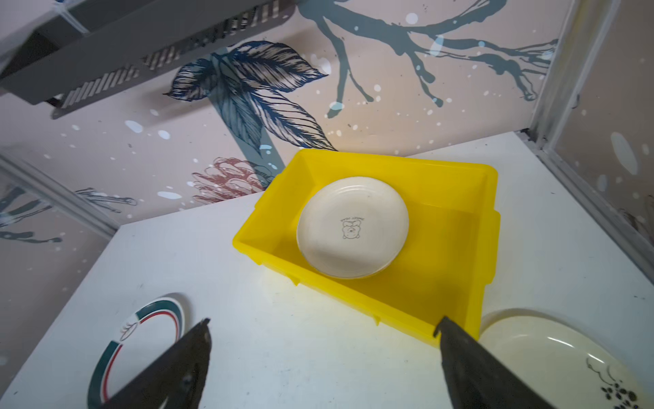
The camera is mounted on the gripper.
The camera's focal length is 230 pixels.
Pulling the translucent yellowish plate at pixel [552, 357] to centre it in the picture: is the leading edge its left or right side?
left
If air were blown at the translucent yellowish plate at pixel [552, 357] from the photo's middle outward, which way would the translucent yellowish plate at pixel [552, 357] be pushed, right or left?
right
